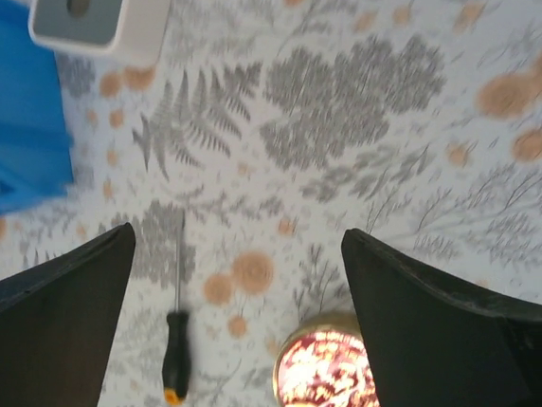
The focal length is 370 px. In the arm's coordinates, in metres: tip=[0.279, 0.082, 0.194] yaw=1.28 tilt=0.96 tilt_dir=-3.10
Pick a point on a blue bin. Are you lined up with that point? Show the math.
Blue bin: at (2, 137)
Where the gripper would land if lowered vertically: (330, 214)
Gap right in the picture ≈ -0.287 m
Gap up in the picture ≈ 0.071 m
Picture right, in the arm's axes = (cos(yaw), sin(yaw)) = (cos(1.28), sin(1.28)) = (0.287, 0.958)
Picture up, in the arm's axes = (-sin(yaw), cos(yaw)) = (-0.958, 0.287)
Move = gap right * picture right + gap up * picture up = -0.287 * (0.287, 0.958) + 0.071 * (-0.958, 0.287) = (-0.150, -0.255) m
Target = tip + move = (0.279, 0.082) + (-0.150, -0.255) = (0.129, -0.173) m
Distance to move = sqrt((-0.150)^2 + (-0.255)^2) = 0.296 m
Lined up (within 0.02 m)? 0.296 >= 0.02, so no
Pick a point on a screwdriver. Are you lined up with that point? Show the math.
Screwdriver: at (176, 361)
Where the gripper would land if lowered vertically: (330, 214)
Gap right in the picture ≈ -0.139 m
Gap up in the picture ≈ -0.141 m
Picture right, in the arm's axes = (cos(yaw), sin(yaw)) = (cos(1.28), sin(1.28)) = (0.287, 0.958)
Picture up, in the arm's axes = (-sin(yaw), cos(yaw)) = (-0.958, 0.287)
Move = gap right * picture right + gap up * picture up = -0.139 * (0.287, 0.958) + (-0.141) * (-0.958, 0.287) = (0.095, -0.174) m
Target = tip + move = (0.279, 0.082) + (0.095, -0.174) = (0.374, -0.092) m
Distance to move = sqrt(0.095^2 + (-0.174)^2) = 0.198 m
Lined up (within 0.02 m)? 0.198 >= 0.02, so no
